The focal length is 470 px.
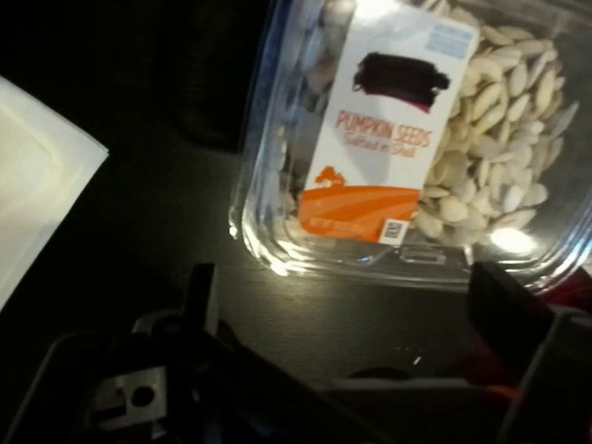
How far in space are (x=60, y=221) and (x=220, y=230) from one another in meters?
0.082

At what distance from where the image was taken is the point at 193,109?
0.735 feet

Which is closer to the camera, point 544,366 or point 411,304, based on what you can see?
point 544,366

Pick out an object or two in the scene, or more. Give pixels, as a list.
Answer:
- lunchbox (439, 142)

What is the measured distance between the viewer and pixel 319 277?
0.967ft

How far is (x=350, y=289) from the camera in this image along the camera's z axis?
30.6cm

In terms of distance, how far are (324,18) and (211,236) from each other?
134mm

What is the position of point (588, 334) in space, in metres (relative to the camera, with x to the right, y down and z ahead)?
(0.068, 0.026, 0.116)

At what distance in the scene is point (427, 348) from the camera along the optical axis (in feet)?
1.162

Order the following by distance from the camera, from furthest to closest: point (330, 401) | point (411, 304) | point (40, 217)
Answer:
point (411, 304) → point (40, 217) → point (330, 401)

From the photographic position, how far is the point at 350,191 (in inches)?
7.54

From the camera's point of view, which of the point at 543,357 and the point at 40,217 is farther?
the point at 40,217

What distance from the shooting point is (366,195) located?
0.195 meters

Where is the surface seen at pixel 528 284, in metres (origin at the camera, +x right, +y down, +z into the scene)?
(0.162, 0.044, 0.347)

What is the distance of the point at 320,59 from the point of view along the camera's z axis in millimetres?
173

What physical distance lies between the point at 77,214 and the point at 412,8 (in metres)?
0.178

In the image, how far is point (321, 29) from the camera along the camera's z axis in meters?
0.169
